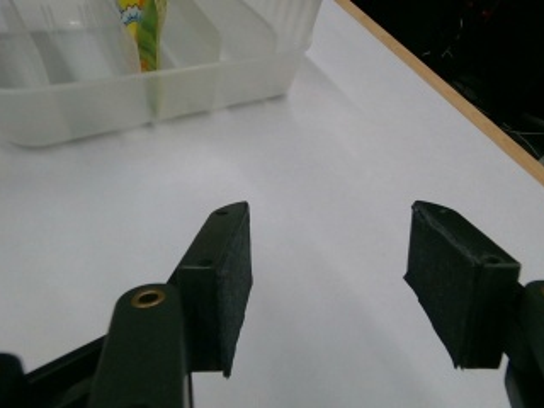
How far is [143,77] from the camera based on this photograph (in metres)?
0.224

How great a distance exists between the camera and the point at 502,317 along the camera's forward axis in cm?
6.9

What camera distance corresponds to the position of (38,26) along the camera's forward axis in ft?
0.994

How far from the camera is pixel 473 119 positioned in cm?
40.9

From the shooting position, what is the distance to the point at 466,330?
71mm

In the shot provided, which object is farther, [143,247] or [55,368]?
[143,247]

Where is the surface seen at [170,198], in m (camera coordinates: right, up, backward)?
(-0.063, 0.004, -0.238)

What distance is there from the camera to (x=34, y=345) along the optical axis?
174 millimetres

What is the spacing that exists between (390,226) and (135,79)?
193mm

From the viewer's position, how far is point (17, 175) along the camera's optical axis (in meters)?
0.224

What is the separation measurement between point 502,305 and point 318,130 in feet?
0.837

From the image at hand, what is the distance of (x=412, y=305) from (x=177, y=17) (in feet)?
0.912

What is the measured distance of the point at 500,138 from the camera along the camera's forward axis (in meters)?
0.399

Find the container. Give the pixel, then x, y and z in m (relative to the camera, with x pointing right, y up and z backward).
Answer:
(136, 94), at (-0.083, 0.068, -0.235)

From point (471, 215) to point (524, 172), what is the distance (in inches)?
4.22

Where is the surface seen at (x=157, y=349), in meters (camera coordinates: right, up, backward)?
(-0.017, -0.021, -0.056)

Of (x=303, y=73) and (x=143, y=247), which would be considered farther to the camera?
(x=303, y=73)

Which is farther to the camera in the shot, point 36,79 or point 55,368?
point 36,79
